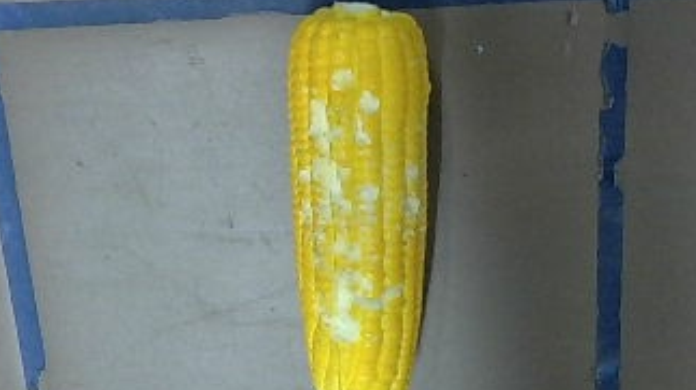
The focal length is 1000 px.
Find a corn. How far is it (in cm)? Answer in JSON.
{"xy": [360, 253], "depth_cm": 35.6}
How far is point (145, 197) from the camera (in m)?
0.40
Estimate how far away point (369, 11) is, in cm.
34.3
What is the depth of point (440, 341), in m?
0.42
